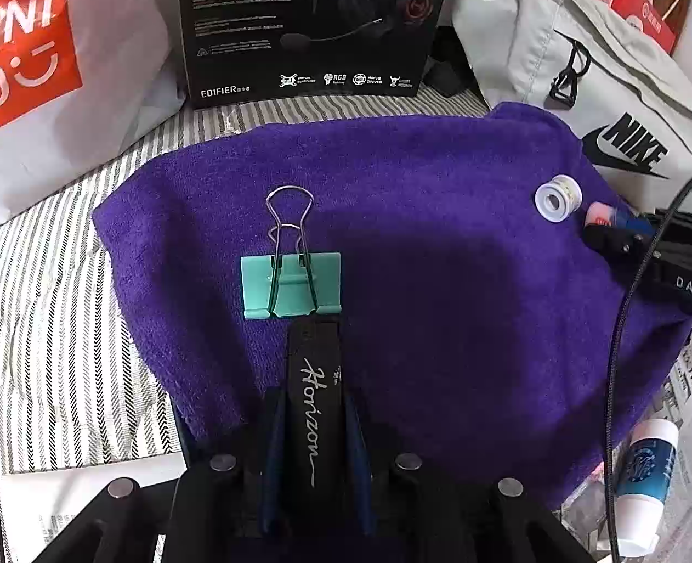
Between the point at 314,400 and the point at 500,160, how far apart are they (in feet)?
0.74

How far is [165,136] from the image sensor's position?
213 mm

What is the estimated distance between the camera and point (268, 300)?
0.14 metres

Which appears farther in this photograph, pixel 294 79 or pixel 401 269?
pixel 294 79

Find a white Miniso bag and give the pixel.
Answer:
(6, 68)

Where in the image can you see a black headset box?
(313, 13)

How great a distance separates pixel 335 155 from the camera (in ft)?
0.59

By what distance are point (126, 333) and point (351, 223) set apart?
12.7 centimetres

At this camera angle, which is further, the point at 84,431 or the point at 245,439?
the point at 84,431

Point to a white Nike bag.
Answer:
(593, 85)

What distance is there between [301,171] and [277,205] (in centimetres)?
2.4

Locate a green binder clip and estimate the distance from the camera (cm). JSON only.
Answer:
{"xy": [291, 285], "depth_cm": 13.7}

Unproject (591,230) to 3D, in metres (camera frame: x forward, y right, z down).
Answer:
(0.204, 0.187, -0.043)

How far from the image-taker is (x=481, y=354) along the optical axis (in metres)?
0.15

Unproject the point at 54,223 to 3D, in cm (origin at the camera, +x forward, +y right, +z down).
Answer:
(15.9, -19.0, -4.4)

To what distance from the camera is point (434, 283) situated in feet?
0.54

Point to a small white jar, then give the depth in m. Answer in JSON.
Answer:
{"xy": [559, 197], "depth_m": 0.200}

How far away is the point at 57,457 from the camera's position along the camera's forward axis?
0.09m

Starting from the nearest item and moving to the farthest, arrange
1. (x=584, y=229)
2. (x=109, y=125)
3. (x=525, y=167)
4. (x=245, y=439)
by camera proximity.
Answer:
(x=245, y=439) < (x=109, y=125) < (x=584, y=229) < (x=525, y=167)

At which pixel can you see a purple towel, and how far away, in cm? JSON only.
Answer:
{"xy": [429, 288], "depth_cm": 16.3}

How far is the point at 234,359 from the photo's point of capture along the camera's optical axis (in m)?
0.12

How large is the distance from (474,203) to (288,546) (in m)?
0.21

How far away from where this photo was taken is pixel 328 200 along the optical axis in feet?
0.60
